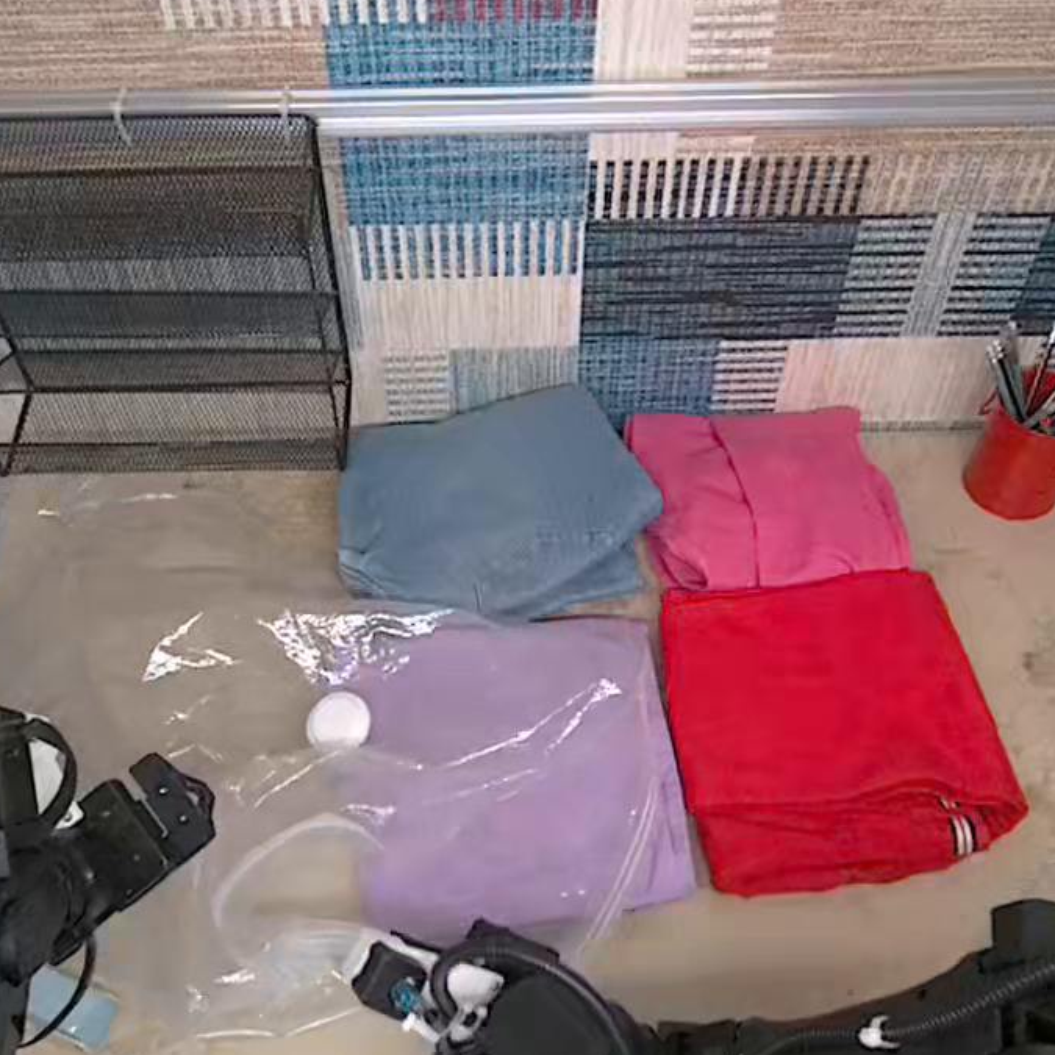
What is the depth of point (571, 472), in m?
1.120
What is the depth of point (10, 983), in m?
0.544
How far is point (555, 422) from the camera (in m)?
1.153
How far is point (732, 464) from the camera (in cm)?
113.3
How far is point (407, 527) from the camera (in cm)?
109.6
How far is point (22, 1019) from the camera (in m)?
0.552
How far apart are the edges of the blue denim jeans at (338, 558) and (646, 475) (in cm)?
29.5
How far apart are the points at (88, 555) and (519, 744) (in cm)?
52.1
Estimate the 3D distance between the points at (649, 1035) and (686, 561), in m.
0.492
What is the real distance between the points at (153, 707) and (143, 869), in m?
0.287
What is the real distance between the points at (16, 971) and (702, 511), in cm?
72.1
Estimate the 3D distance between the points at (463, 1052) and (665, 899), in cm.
25.3
